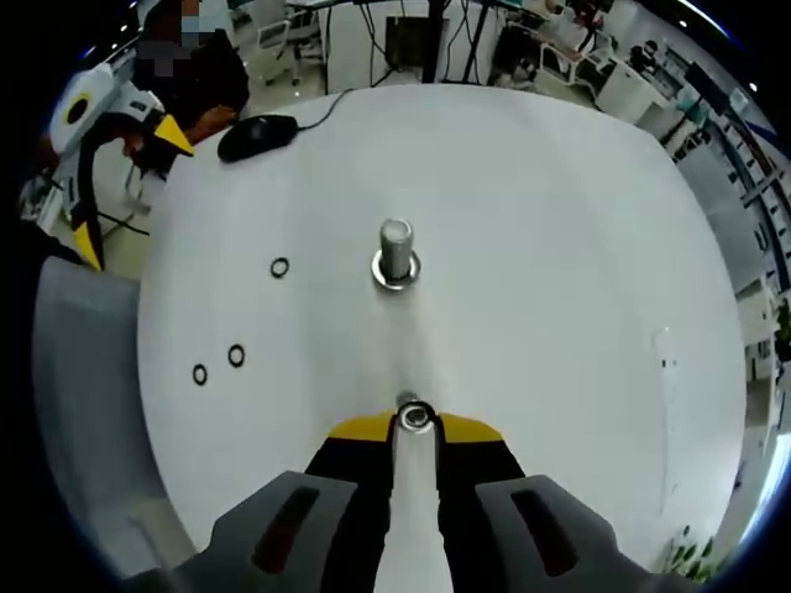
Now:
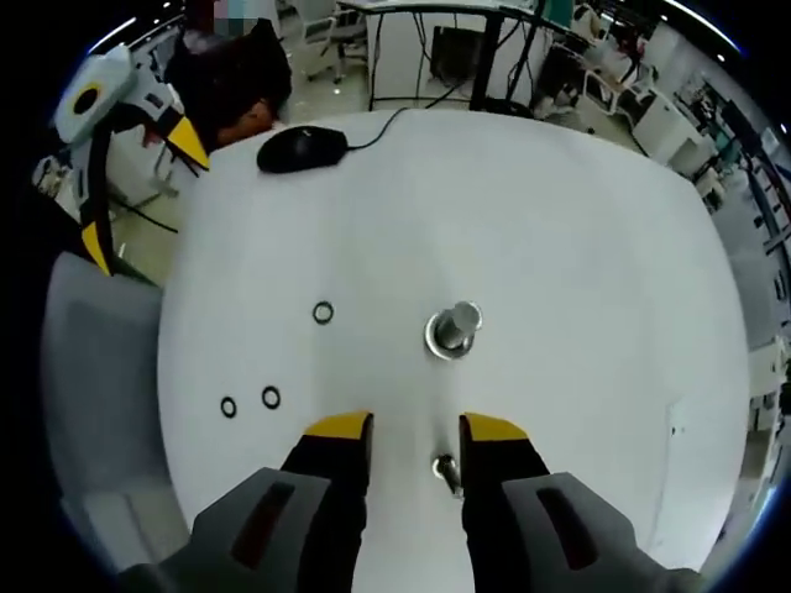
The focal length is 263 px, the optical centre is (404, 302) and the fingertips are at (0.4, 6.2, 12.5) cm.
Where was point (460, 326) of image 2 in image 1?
[391, 239]
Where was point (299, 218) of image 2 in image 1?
[257, 193]
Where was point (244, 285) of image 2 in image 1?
[210, 258]
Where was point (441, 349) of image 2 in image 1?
[389, 280]
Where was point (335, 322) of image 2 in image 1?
[291, 274]
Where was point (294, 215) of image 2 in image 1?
[253, 192]
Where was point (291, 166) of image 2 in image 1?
[248, 151]
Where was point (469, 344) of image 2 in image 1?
[416, 269]
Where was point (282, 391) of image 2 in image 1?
[246, 347]
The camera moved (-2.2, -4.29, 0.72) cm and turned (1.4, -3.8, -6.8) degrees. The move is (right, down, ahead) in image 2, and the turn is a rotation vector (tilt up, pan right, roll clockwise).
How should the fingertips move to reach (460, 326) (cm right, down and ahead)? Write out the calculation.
Same point in image 1: (391, 239)
Lens distortion: small
With the camera's turn undone = (391, 239) rotated by (-1.4, 3.8, 6.8) degrees = (416, 246)
Parallax in y = 246 - 326 = -80 px
Pixels from centre = 246 - 302 = -56 px
Depth = (focal length × move down - pixels from centre × move ahead) / parallax = (263 × (-4.29) - (-56) × 0.72) / (-80) = (-1128.27 - (-40.32)) / (-80) = -1087.95 / (-80) = 13.6 cm
Right of the camera = (x - centre x) × depth / focal length = (460 - 404) × 13.6 / 263 = 2.9 cm
Down from the camera = (y - centre y) × depth / focal length = (326 - 302) × 13.6 / 263 = 1.2 cm
From the fingertips = (right, down, depth) - fingertips = (2.9, 1.2, 13.6) - (0.4, 6.2, 12.5) = (2.5, -5.0, 1.1) cm
Between the fingers? no
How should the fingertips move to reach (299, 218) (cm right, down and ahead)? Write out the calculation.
Same point in image 1: (257, 193)
Lens distortion: too large to triangulate
Depth ≈ 22.9 cm
Right of the camera ≈ -10.1 cm
Down from the camera ≈ -8.1 cm
From the fingertips = (right, down, depth) - fingertips = (-10.1, -8.1, 22.9) - (0.4, 6.2, 12.5) = (-10.5, -14.3, 10.4) cm
Between the fingers? no
